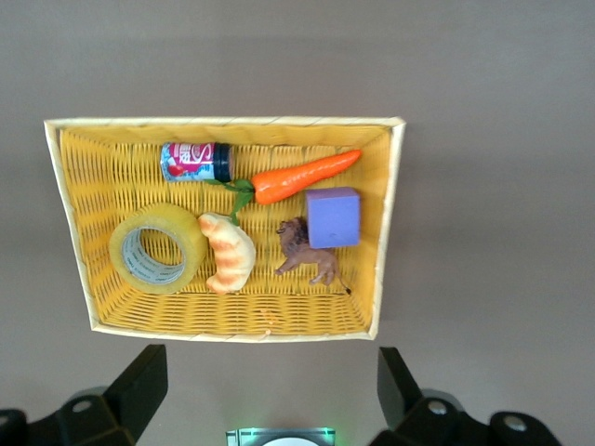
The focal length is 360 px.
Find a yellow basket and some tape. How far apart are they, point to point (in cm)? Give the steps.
Yellow basket: pixel (104, 158), depth: about 45.4 cm
Tape: pixel (147, 274), depth: about 47.4 cm
Offset in the image plane: about 15.7 cm
Depth offset = 47.4 - 45.4 = 2.0 cm
Straight-line distance = sqrt(offset in the image plane^2 + depth offset^2) = sqrt(15.7^2 + 2.0^2) = 15.8 cm
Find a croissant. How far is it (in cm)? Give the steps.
Location: (232, 245)
Opposite edges: (224, 216), (234, 291)
Apparent size = sqrt((234 - 224)^2 + (291 - 216)^2) = 76 px
Physical size: about 10.1 cm
Depth = focal length * physical size / apparent size = 360 * 10.1 / 76 = 47.8 cm
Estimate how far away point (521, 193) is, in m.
0.485
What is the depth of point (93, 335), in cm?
55.2
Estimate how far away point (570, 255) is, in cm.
51.5
